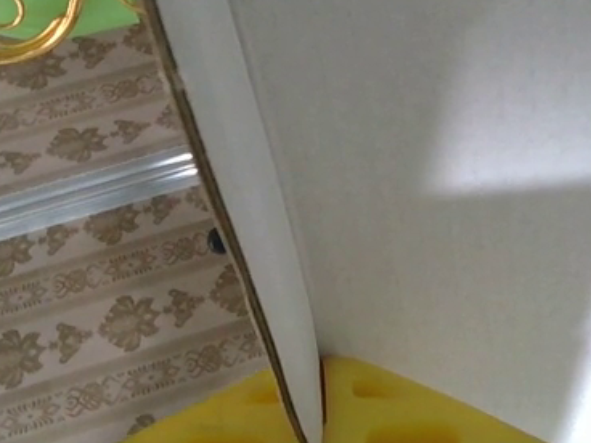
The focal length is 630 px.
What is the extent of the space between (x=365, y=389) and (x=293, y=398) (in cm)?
1.6

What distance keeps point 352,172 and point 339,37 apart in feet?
0.07

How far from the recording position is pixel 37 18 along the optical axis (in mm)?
344

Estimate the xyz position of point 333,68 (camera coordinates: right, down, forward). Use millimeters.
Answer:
(5, -22, 89)

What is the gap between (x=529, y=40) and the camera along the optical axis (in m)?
0.09

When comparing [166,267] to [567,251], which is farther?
[166,267]

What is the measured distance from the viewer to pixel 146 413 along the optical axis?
2.322 feet

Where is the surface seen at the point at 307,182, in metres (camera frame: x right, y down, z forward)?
(0.002, -0.006, 0.097)

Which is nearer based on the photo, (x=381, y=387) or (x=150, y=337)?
(x=381, y=387)

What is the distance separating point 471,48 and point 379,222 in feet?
0.10

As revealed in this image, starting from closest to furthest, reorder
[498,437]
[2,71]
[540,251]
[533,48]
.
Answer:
[498,437], [533,48], [540,251], [2,71]

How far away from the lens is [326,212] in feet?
0.33

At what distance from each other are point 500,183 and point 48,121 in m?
0.69

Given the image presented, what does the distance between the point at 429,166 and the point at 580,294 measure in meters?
0.04

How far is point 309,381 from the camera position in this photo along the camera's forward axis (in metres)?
0.09

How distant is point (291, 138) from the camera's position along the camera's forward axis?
0.307 ft

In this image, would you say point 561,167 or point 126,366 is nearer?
point 561,167

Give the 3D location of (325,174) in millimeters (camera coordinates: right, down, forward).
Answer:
(5, -7, 97)

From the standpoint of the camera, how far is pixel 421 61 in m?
0.09

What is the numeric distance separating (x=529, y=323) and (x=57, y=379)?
702mm

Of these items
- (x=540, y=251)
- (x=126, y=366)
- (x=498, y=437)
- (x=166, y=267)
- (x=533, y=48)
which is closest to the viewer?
(x=498, y=437)

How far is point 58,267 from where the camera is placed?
787 mm

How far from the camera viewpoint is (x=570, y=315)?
12.2cm
